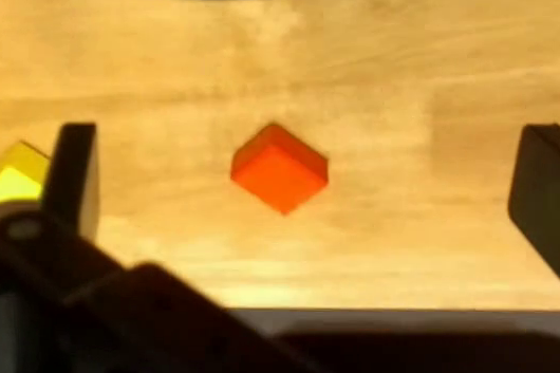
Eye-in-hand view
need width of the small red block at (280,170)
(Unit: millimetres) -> Approximately 38 millimetres.
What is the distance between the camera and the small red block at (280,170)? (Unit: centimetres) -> Approximately 32.6 centimetres.
